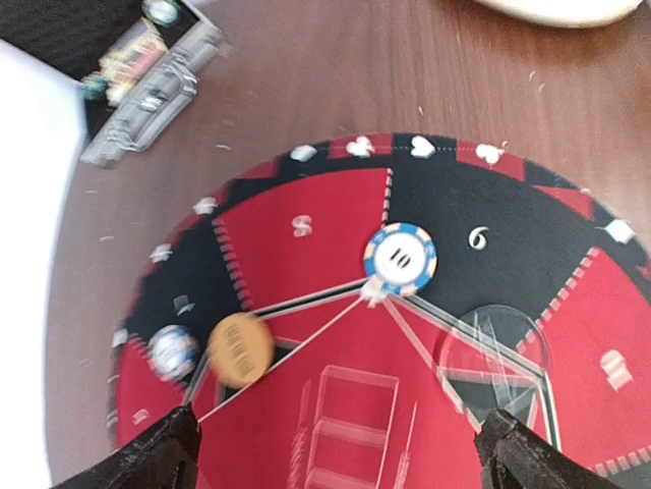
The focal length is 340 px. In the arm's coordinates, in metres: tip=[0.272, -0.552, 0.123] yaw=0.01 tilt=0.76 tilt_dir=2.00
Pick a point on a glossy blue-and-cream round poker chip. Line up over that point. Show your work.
Glossy blue-and-cream round poker chip: at (401, 254)
Where the gripper would land: (402, 389)
Error right in the picture ≈ 0.004 m
Error up in the picture ≈ 0.075 m
Picture right, in the arm's axes = (cos(yaw), sin(yaw)) = (cos(0.01), sin(0.01)) = (1.000, 0.010)
Picture up, in the arm's axes = (-sin(yaw), cos(yaw)) = (-0.010, 1.000)
Move = error right · picture right + error up · picture up = 0.004 · (1.000, 0.010) + 0.075 · (-0.010, 1.000) = (0.003, 0.075) m
Goal = tip + move = (0.272, -0.552) + (0.003, 0.075) = (0.275, -0.477) m
Length of the move = √(0.003² + 0.075²) = 0.075 m
Lined up before the move (within 0.02 m)? 0.075 ≥ 0.02, so no
